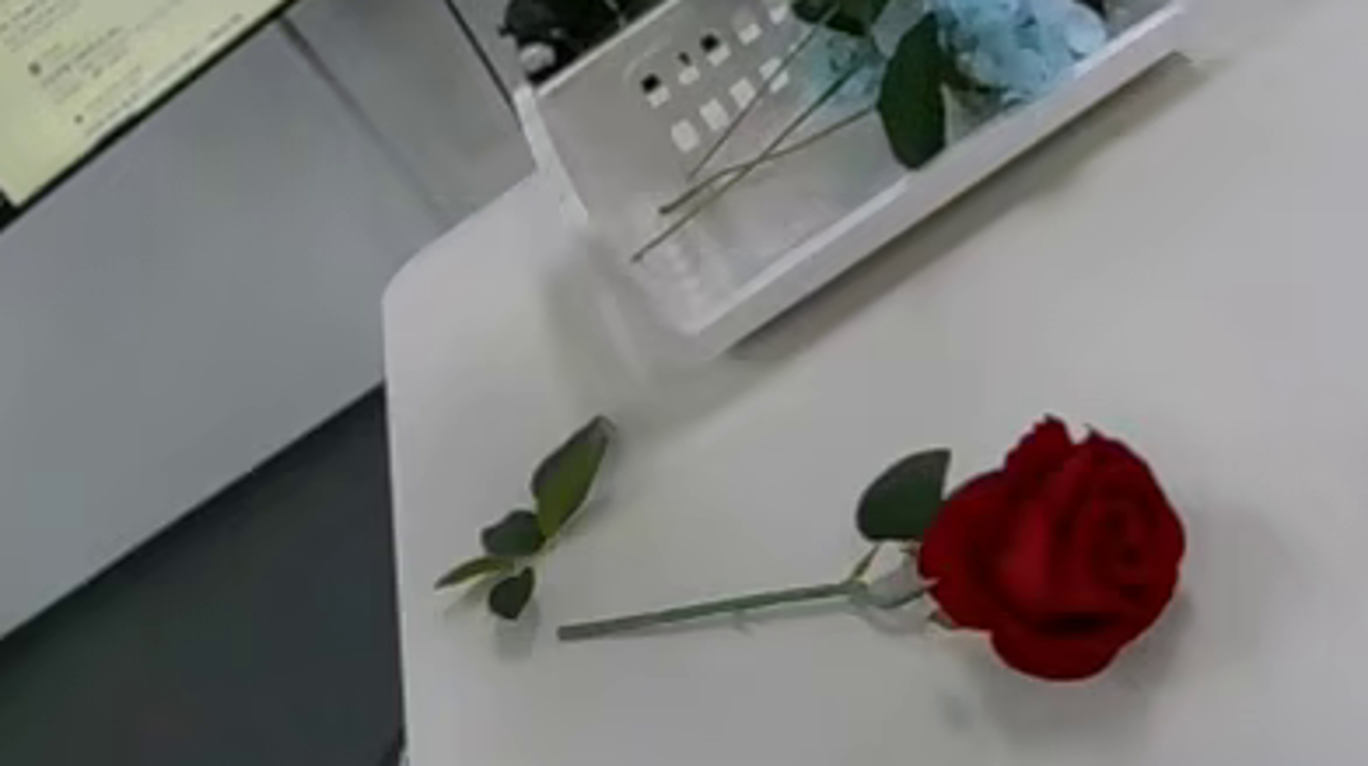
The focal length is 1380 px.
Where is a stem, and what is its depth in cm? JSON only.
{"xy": [792, 596], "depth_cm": 60.6}
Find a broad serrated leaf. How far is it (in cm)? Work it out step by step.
Location: (904, 505)
Edge pixels: (876, 541), (938, 448)
Apparent span = √((938 - 876)² + (541 - 448)²) = 112 px
True span ≈ 4.6 cm
Depth = focal length × true span / apparent span = 1380 × 4.6 / 112 = 56.7 cm
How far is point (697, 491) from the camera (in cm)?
70.1
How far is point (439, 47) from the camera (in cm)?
247.9
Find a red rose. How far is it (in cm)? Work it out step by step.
Location: (1061, 557)
Edge pixels: (980, 632), (1145, 466)
Apparent span = √((1145 - 980)² + (632 - 466)²) = 234 px
True span ≈ 8.4 cm
Depth = focal length × true span / apparent span = 1380 × 8.4 / 234 = 49.5 cm
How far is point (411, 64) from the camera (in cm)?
248.1
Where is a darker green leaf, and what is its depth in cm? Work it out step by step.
Location: (914, 117)
Edge pixels: (907, 34), (917, 167)
Apparent span = √((917 - 907)² + (167 - 34)²) = 133 px
True span ≈ 7.2 cm
Depth = focal length × true span / apparent span = 1380 × 7.2 / 133 = 74.7 cm
